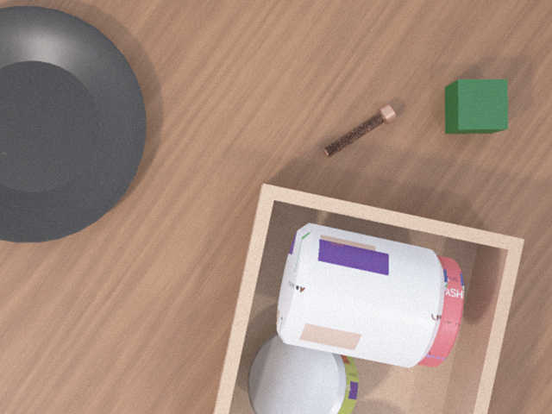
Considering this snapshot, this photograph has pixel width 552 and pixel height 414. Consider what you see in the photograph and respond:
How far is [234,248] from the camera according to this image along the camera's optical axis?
0.61 metres

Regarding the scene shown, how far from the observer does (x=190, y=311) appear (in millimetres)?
612

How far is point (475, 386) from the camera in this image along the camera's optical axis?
1.813 ft

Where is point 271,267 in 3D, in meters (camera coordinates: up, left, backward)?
(-0.051, 0.004, -0.611)

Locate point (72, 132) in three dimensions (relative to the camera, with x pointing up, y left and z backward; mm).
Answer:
(62, 168, -602)

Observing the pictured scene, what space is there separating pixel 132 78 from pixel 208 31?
0.08 metres

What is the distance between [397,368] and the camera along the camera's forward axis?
61.6 cm

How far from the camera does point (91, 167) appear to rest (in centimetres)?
60.1

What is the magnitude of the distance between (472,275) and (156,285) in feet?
0.87

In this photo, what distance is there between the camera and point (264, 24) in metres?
0.61

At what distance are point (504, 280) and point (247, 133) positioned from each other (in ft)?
0.78

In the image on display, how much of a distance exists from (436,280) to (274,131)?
0.19 meters

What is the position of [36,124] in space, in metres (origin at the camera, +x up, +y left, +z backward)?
(0.068, 0.198, -0.601)

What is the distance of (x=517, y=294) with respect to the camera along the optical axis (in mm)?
622

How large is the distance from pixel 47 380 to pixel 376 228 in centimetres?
30.4

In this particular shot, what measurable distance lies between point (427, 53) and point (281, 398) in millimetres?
310

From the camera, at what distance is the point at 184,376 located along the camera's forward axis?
24.10 inches

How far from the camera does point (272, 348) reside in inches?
22.70
